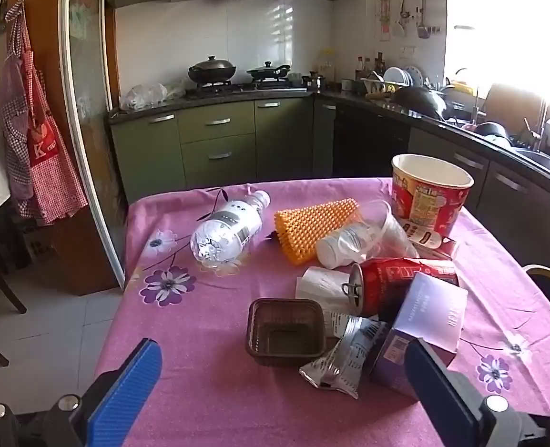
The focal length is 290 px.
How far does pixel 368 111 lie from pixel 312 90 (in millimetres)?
638

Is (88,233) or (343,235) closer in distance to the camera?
(343,235)

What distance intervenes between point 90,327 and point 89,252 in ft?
1.158

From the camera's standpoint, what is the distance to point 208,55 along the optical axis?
1.860 metres

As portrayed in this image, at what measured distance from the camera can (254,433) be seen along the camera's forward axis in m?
0.184

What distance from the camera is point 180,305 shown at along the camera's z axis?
1.019ft

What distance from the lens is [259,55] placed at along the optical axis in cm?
198.0

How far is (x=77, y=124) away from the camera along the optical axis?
0.908 m

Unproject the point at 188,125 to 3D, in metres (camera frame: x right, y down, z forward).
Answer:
(-0.509, -0.587, 1.615)

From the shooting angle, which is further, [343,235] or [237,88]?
[237,88]

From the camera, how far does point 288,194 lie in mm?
515

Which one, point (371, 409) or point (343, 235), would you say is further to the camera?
point (343, 235)

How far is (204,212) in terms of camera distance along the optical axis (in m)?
0.491

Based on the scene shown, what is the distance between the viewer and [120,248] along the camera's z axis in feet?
4.602

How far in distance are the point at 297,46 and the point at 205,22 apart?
29.14 inches

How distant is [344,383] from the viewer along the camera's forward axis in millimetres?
203

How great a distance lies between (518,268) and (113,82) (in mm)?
2215

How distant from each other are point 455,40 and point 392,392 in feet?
6.048

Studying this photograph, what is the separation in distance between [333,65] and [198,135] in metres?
1.321

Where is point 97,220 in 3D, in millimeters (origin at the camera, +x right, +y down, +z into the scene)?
(-781, -34, 1125)

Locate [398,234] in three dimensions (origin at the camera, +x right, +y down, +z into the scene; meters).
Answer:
(0.131, 0.009, 0.294)

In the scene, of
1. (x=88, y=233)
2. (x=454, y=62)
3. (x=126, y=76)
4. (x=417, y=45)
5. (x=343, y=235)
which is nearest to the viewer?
(x=343, y=235)

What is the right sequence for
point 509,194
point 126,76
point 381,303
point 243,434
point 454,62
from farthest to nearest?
point 126,76 → point 454,62 → point 509,194 → point 381,303 → point 243,434
